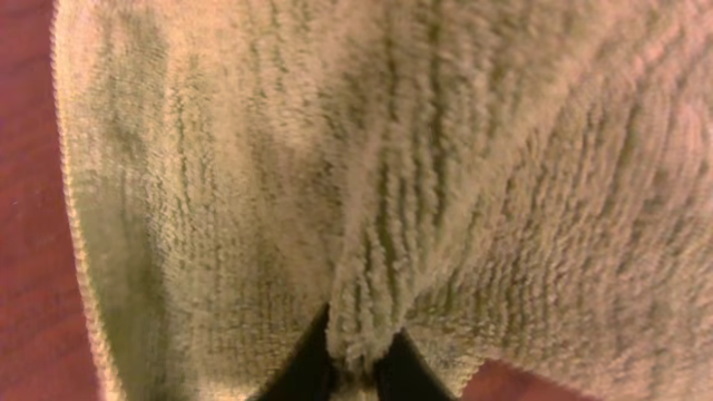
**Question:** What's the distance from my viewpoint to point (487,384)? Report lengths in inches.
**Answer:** 4.2

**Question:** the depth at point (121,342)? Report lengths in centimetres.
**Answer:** 10.6

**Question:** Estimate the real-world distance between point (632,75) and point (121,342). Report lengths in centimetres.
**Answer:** 17.0

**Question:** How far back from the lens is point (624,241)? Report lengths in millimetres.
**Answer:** 103

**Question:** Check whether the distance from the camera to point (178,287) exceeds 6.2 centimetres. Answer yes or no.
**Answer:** yes

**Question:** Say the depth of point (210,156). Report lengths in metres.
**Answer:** 0.110

